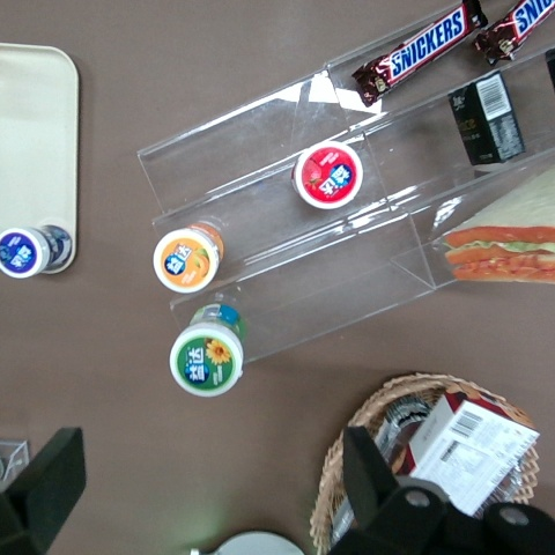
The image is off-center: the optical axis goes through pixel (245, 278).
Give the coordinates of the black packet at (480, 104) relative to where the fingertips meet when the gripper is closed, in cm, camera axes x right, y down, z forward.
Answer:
(20.8, -20.0, 21.8)
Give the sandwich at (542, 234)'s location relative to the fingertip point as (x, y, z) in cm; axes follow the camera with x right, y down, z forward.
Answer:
(20.7, -8.3, 13.8)
